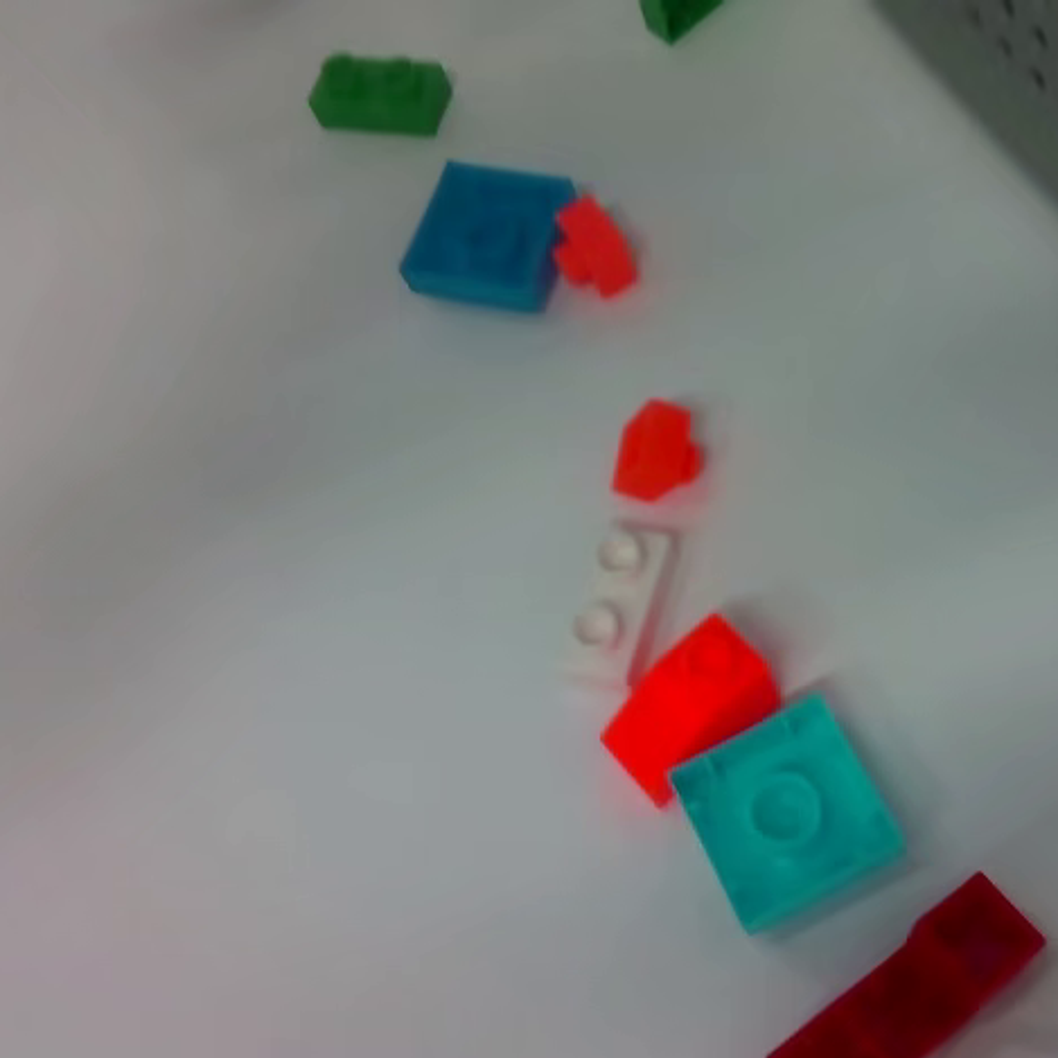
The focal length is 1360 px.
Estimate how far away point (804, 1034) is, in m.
0.220
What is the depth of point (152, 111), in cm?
36.2
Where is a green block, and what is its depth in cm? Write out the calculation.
Position in the image: (377, 93)
Opposite edges: (312, 88), (449, 100)
Apparent span = √((449 - 312)² + (100 - 88)²) = 138 px
Actual span ≈ 3.4 cm
Depth = focal length × actual span / apparent span = 1360 × 3.4 / 138 = 33.5 cm
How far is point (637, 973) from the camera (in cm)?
24.0
